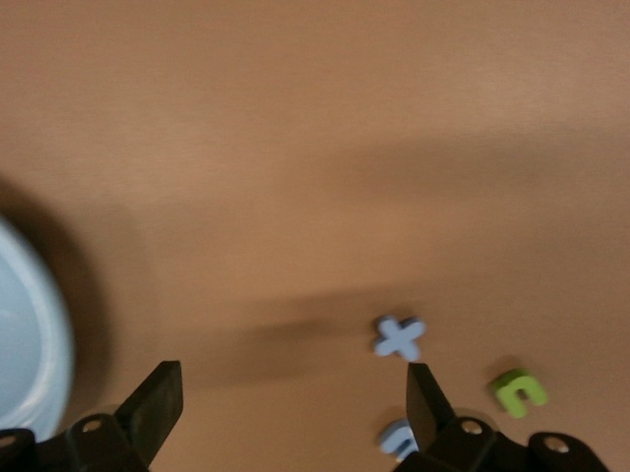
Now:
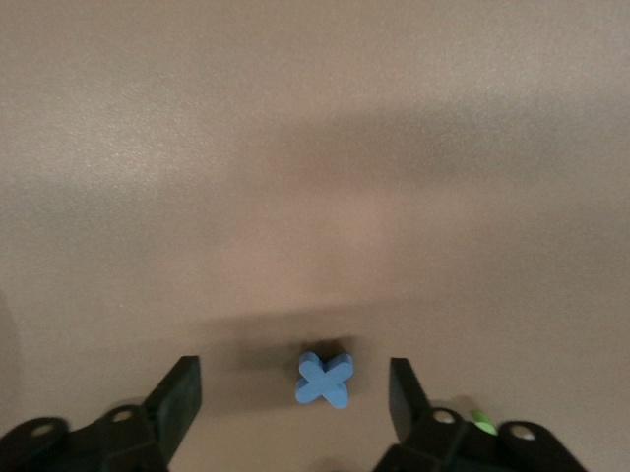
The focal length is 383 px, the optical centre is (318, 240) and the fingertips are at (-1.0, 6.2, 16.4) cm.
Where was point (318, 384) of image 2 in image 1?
[394, 340]
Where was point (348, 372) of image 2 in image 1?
[420, 330]
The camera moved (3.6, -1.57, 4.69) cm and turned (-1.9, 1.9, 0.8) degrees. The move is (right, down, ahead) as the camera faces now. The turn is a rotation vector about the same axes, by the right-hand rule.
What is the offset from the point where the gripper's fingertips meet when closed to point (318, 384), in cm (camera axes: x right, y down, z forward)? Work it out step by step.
Same point in image 1: (394, 340)
Lens distortion: small
Corrected for the turn = (394, 340) rotated by (1.9, -1.9, -0.8) degrees = (382, 325)
Parallax in x = 382 − 318 = 64 px
Pixels from centre = 382 − 318 = 64 px
Depth = (focal length × move right − pixels from centre × move ahead) / parallax = (383 × 3.6 − 64 × 4.69) / 64 = (1378.8 − 300.16) / 64 = 1078.64 / 64 = 16.9 cm
Right of the camera = (x − centre x) × depth / focal length = (318 − 318) × 16.9 / 383 = 0.0 cm
Down from the camera = (y − centre y) × depth / focal length = (384 − 240) × 16.9 / 383 = 6.4 cm
Offset = (right, down, depth) − fingertips = (0.0, 6.4, 16.9) − (-1.0, 6.2, 16.4) = (1.0, 0.2, 0.5) cm
Between the fingers? yes
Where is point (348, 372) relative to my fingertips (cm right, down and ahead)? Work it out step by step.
Same point in image 1: (420, 330)
Lens distortion: small
Corrected for the turn = (420, 330) rotated by (1.9, -1.9, -0.8) degrees = (407, 315)
Parallax in x = 407 − 348 = 59 px
Pixels from centre = 407 − 318 = 89 px
Depth = (focal length × move right − pixels from centre × move ahead) / parallax = (383 × 3.6 − 89 × 4.69) / 59 = (1378.8 − 417.41) / 59 = 961.39 / 59 = 16.3 cm
Right of the camera = (x − centre x) × depth / focal length = (348 − 318) × 16.3 / 383 = 1.3 cm
Down from the camera = (y − centre y) × depth / focal length = (372 − 240) × 16.3 / 383 = 5.6 cm
Offset = (right, down, depth) − fingertips = (1.3, 5.6, 16.3) − (-1.0, 6.2, 16.4) = (2.3, -0.6, -0.1) cm
Between the fingers? maybe
